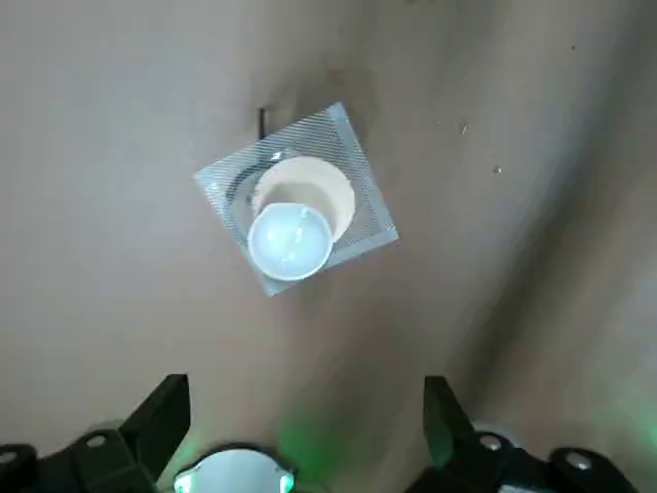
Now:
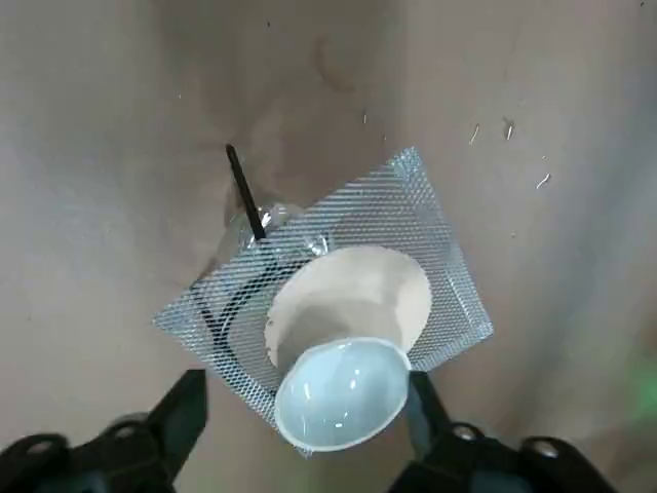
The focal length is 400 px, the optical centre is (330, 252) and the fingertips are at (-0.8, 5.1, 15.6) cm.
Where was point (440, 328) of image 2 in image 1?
[361, 225]
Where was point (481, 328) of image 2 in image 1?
[389, 232]
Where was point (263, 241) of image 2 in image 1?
[257, 144]
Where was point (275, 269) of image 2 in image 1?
[263, 161]
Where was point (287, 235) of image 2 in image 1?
[270, 142]
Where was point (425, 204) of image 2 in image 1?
[349, 141]
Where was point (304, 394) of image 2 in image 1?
[266, 234]
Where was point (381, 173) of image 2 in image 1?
[322, 115]
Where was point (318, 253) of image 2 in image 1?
[287, 156]
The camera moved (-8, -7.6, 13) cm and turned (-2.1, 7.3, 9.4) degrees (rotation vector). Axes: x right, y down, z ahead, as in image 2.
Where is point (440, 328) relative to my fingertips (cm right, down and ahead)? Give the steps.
In image 1: (361, 225)
Lens distortion: small
Without the rotation = (361, 225) rotated by (2.1, -7.3, -9.4) degrees = (304, 210)
Disparity in x = 304 - 440 = -136 px
Pixels from centre = 304 - 330 = -26 px
Depth = (focal length * move right - pixels from centre * move ahead) / disparity = (400 * (-8) - (-26) * 13) / (-136) = (-3200 - (-338)) / (-136) = -2862 / (-136) = 21.0 cm
Right of the camera = (x - centre x) * depth / focal length = (440 - 330) * 21.0 / 400 = 5.8 cm
Down from the camera = (y - centre y) * depth / focal length = (328 - 252) * 21.0 / 400 = 4.0 cm
From the fingertips = (right, down, depth) - fingertips = (5.8, 4.0, 21.0) - (-0.8, 5.1, 15.6) = (6.6, -1.1, 5.4) cm
Is that point where the fingertips would close? no
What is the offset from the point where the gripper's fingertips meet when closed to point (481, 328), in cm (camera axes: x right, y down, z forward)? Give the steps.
In image 1: (389, 232)
Lens distortion: small
Without the rotation = (389, 232) rotated by (2.1, -7.3, -9.4) degrees = (333, 212)
Disparity in x = 333 - 481 = -148 px
Pixels from centre = 333 - 330 = 3 px
Depth = (focal length * move right - pixels from centre * move ahead) / disparity = (400 * (-8) - 3 * 13) / (-148) = (-3200 - 39) / (-148) = -3239 / (-148) = 21.9 cm
Right of the camera = (x - centre x) * depth / focal length = (481 - 330) * 21.9 / 400 = 8.3 cm
Down from the camera = (y - centre y) * depth / focal length = (328 - 252) * 21.9 / 400 = 4.2 cm
From the fingertips = (right, down, depth) - fingertips = (8.3, 4.2, 21.9) - (-0.8, 5.1, 15.6) = (9.1, -0.9, 6.3) cm
Is that point where the fingertips would close? no
